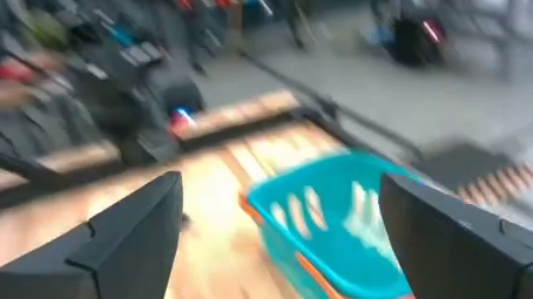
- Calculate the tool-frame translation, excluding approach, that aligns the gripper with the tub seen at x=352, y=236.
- right: 0.112 m; down: 0.249 m
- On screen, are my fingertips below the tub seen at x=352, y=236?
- no
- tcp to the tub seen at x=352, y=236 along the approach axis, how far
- 0.305 m
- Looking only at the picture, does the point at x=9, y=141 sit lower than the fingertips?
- no
